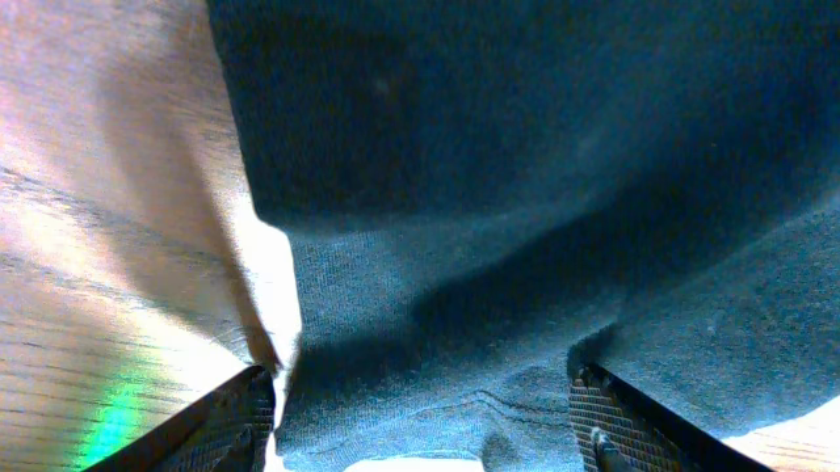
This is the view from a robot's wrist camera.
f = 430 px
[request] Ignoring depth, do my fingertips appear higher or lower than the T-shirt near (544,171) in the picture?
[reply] lower
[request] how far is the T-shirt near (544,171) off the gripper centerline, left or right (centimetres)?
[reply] right: 2.1
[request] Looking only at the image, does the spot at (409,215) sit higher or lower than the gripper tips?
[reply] higher
